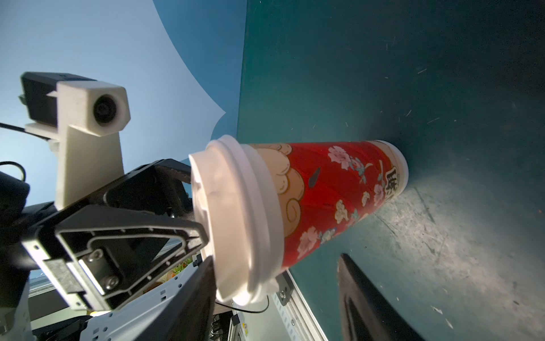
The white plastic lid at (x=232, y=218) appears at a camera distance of 8 centimeters.
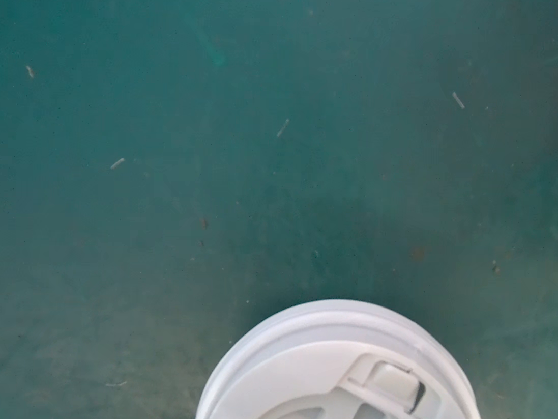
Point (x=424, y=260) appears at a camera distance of 10 centimeters.
